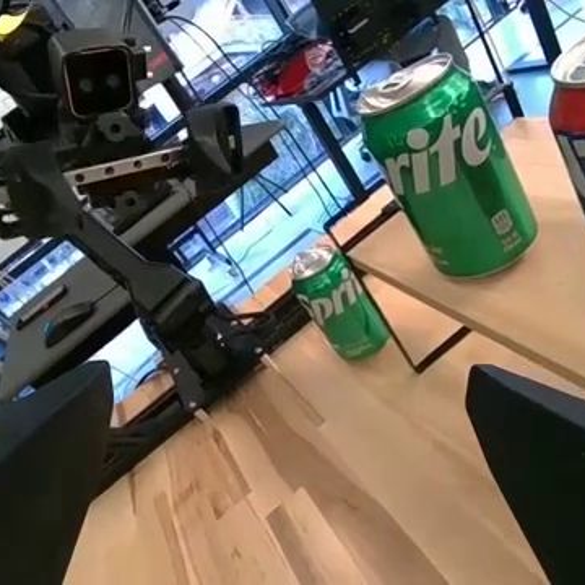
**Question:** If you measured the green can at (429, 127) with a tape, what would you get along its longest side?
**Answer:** 13 centimeters.

